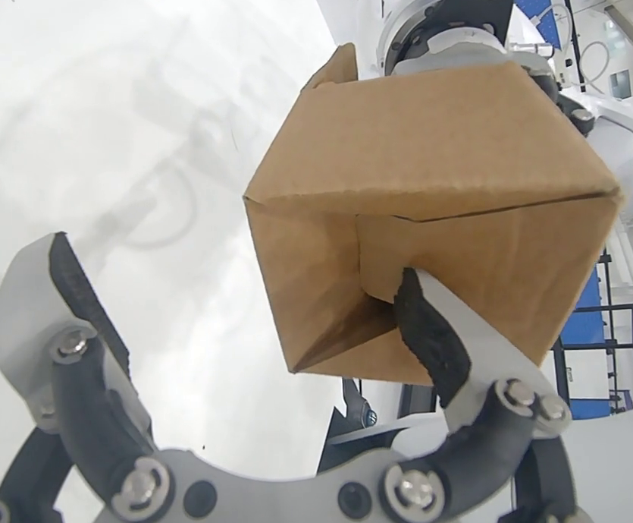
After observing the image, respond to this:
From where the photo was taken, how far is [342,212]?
0.294ft

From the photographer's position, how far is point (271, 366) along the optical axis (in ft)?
1.153

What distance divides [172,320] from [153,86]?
18.2cm

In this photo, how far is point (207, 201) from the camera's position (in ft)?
0.995

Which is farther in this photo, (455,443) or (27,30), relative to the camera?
(27,30)

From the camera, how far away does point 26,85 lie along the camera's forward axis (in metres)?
0.187

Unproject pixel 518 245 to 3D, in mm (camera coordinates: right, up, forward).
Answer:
(48, 4, 90)

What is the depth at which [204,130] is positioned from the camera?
12.08 inches

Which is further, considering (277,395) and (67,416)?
(277,395)

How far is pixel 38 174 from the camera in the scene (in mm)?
190

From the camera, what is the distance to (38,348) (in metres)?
0.073

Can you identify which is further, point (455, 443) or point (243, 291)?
point (243, 291)

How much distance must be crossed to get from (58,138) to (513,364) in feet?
0.829

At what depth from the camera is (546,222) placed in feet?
0.274

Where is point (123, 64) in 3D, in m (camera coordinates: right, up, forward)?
(-0.141, 0.144, 0.243)

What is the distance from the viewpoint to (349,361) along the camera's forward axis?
135 mm

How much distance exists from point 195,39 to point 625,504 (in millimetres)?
582

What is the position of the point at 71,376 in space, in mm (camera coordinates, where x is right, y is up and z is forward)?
(-49, -23, 68)

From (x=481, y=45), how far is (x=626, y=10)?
6.791 m

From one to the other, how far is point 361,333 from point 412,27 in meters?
0.190

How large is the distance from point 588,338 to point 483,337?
414.4cm

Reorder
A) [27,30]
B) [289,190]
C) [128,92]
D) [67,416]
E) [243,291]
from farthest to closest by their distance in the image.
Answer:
[243,291] > [128,92] > [27,30] > [289,190] > [67,416]

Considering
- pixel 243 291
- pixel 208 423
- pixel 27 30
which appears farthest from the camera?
pixel 243 291
